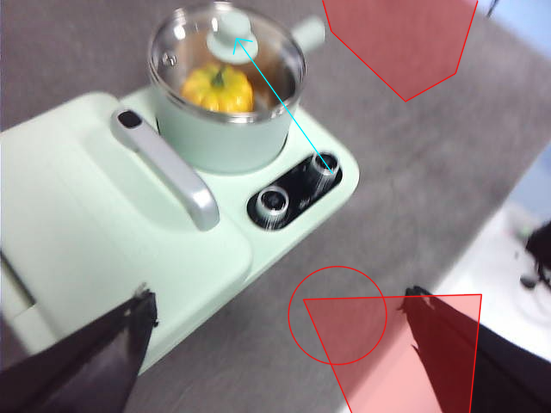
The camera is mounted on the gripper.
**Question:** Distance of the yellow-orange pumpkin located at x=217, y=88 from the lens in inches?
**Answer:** 16.3

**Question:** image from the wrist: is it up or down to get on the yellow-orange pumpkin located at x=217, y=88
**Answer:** up

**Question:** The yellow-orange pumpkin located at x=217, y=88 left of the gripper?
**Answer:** yes

